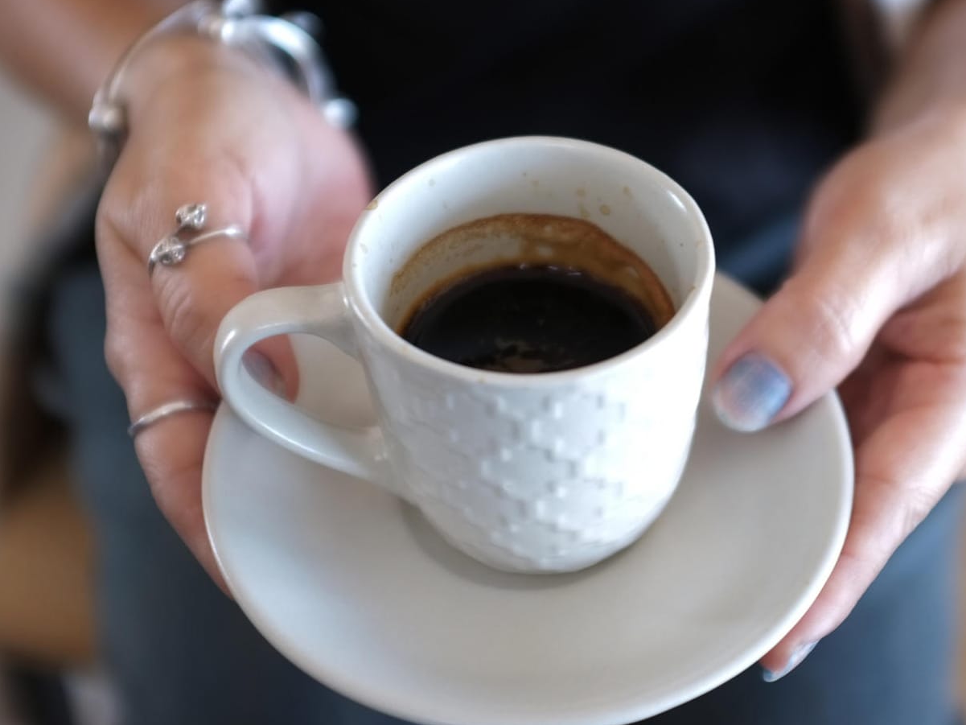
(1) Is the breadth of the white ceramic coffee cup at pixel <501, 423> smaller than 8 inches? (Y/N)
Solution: Y
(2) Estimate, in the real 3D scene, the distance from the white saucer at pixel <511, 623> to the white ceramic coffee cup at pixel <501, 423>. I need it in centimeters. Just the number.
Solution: 5.2
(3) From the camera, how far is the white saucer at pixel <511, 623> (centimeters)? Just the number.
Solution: 32.9
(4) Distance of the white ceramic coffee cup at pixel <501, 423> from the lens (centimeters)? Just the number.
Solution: 29.8
